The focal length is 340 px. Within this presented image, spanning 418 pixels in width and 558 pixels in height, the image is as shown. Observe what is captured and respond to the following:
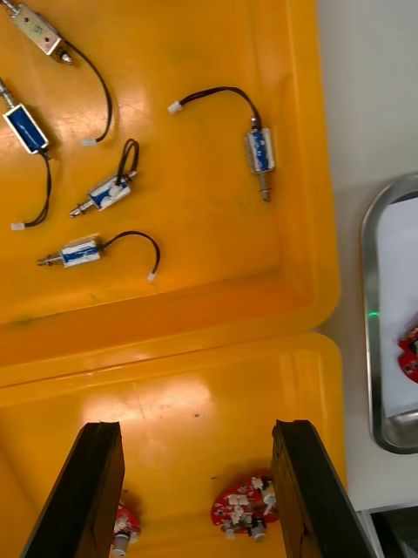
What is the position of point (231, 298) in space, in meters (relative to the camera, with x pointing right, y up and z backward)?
(0.023, -0.021, -0.262)

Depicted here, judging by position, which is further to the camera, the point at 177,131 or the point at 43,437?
the point at 43,437

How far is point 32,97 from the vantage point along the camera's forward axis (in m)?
0.23

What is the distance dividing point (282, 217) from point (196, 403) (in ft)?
0.62

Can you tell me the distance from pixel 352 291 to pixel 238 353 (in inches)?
5.00

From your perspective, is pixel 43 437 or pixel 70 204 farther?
pixel 43 437

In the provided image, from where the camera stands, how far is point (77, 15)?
220 millimetres

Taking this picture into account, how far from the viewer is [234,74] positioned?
234mm

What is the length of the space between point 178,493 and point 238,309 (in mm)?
249

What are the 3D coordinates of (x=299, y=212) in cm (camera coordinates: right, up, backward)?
(6.2, 3.7, -21.5)

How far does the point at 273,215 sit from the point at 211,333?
0.11 meters

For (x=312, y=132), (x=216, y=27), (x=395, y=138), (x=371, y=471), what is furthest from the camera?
(x=371, y=471)

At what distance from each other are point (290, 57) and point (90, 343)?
0.704ft

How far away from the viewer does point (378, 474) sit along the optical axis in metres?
0.37

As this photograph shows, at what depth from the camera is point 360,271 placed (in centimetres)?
28.4

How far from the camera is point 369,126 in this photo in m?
0.25

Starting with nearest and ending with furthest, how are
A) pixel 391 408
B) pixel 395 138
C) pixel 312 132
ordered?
pixel 312 132
pixel 395 138
pixel 391 408

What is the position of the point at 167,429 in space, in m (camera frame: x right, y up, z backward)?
(-0.033, -0.156, -0.335)

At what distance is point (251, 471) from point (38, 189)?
33.8 cm

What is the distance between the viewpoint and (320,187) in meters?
0.20

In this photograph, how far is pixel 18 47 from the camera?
0.23 meters

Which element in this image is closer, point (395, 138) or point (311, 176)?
point (311, 176)

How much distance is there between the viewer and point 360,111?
246 millimetres
